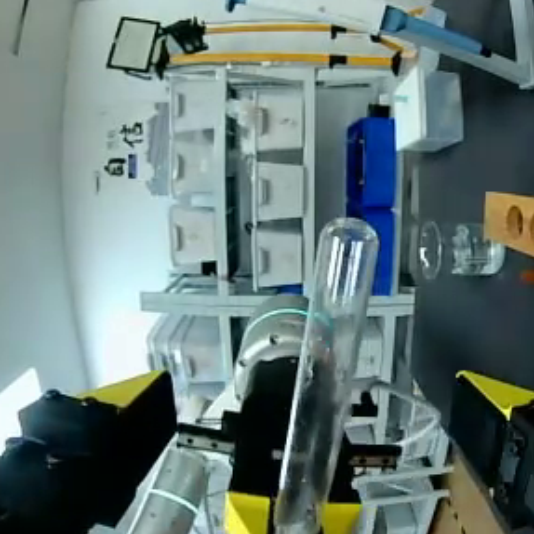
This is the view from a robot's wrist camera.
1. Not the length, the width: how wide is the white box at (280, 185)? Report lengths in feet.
0.7 feet.
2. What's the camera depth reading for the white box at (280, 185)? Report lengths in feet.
5.7 feet.
